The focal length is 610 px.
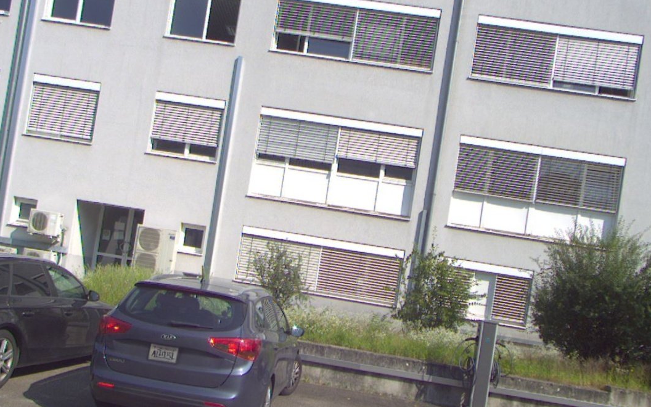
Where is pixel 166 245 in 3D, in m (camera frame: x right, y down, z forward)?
(-4.07, 1.02, 15.36)

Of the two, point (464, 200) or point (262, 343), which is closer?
point (262, 343)

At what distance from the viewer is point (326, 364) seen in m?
10.1

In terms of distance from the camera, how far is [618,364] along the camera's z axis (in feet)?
34.4

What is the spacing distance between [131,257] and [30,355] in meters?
11.0

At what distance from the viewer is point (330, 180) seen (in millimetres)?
16259

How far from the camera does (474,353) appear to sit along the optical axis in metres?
10.6

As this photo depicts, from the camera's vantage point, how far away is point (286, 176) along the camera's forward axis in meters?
16.3

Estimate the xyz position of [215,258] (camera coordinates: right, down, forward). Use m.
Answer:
(-2.91, 1.38, 15.86)

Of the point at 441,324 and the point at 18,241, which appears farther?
the point at 18,241

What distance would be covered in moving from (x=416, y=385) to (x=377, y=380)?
0.65m

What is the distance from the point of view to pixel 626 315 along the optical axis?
1125 cm

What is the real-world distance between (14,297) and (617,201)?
1449 centimetres

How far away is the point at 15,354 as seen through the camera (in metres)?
6.37

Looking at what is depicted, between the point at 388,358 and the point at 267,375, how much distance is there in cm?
470

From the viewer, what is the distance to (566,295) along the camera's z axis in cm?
1154

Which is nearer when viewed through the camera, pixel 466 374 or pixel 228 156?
pixel 466 374

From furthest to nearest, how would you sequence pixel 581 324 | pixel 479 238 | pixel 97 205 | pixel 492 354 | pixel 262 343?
pixel 97 205 > pixel 479 238 > pixel 581 324 > pixel 492 354 > pixel 262 343

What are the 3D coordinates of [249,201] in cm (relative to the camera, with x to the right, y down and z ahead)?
(-203, -3, 1608)

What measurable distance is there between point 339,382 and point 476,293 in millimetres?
6852

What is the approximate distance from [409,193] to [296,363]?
27.6ft

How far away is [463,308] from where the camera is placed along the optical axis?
1331cm

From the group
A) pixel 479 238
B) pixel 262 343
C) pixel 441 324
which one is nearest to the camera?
pixel 262 343
